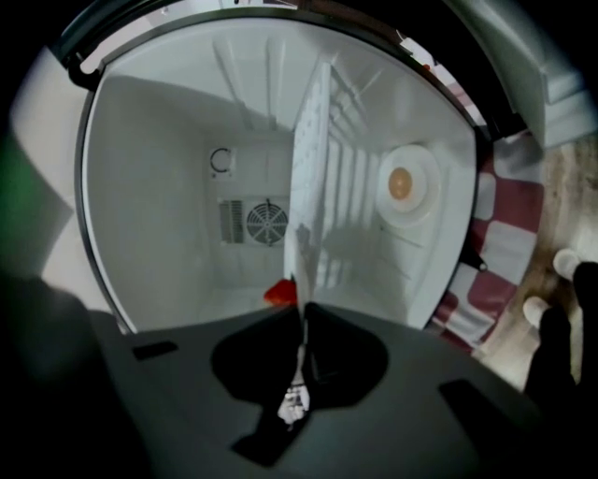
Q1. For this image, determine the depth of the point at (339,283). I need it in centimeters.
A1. The point at (339,283) sits about 36.1 centimeters away.

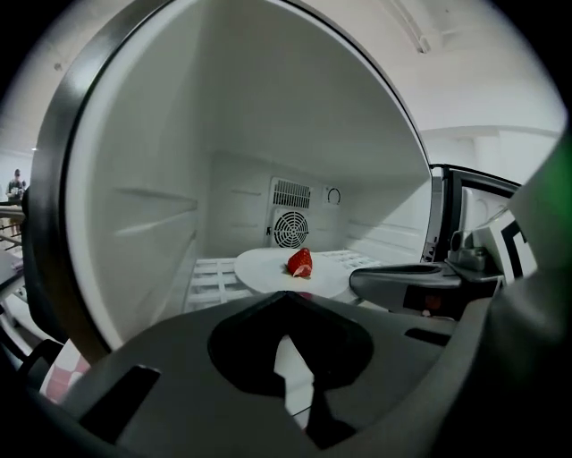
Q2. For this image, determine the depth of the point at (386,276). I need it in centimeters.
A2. The point at (386,276) sits about 11.8 centimeters away.

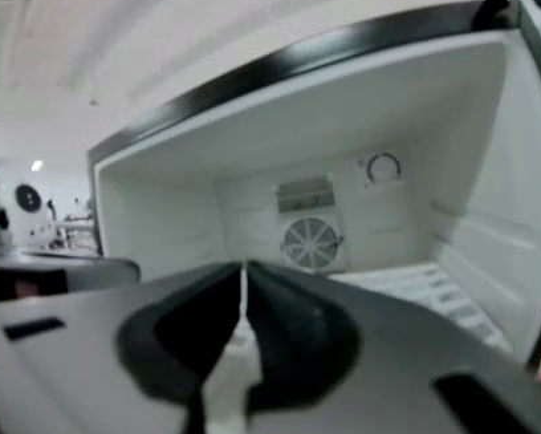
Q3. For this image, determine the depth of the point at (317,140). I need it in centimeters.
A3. The point at (317,140) sits about 20.2 centimeters away.

